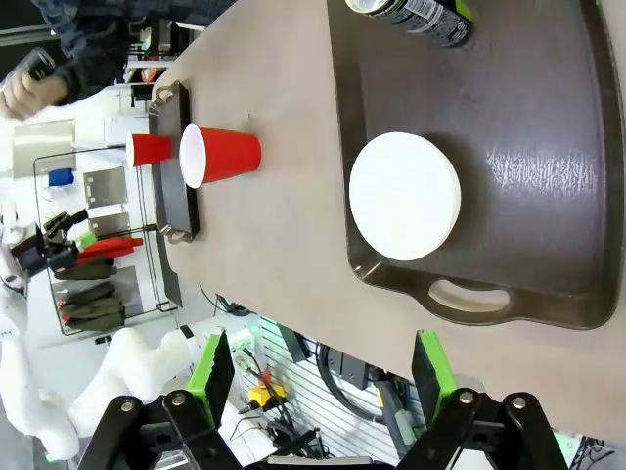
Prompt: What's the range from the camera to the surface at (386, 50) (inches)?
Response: 13.2 inches.

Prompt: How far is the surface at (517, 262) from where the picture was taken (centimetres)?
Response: 28.1 centimetres.

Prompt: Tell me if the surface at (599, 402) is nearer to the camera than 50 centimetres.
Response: Yep.

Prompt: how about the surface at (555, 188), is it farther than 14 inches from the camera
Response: Nope.

